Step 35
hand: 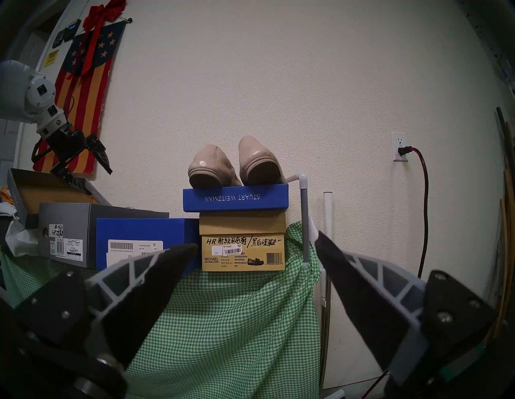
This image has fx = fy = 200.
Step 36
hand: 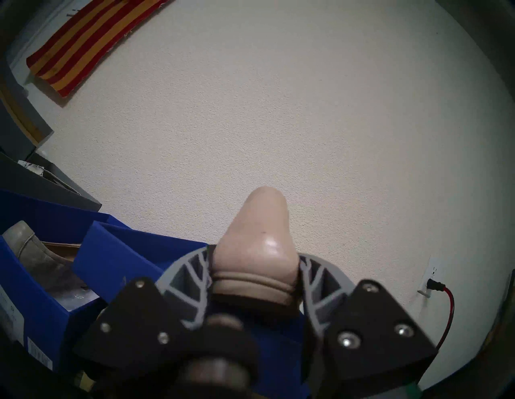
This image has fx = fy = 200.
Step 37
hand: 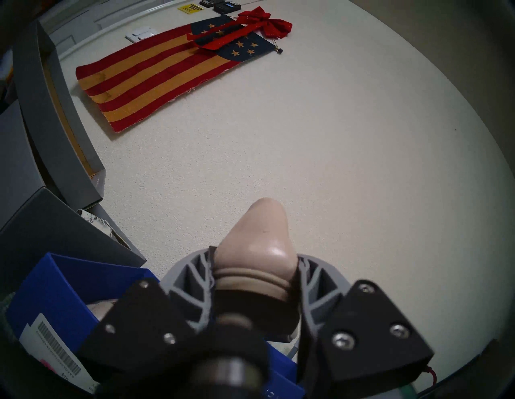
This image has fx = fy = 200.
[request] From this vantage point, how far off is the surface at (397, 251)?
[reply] 548 mm.
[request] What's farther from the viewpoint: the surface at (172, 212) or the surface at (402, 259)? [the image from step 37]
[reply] The surface at (402, 259).
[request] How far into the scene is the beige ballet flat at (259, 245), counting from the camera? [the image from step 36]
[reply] 100 mm.
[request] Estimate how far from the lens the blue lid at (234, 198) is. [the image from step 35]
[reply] 297 mm.
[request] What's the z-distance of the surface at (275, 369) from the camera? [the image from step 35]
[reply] 318 mm.
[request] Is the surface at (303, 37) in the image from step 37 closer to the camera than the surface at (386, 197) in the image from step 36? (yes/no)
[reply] No.
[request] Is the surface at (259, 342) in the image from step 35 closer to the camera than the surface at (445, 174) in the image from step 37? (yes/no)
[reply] Yes.
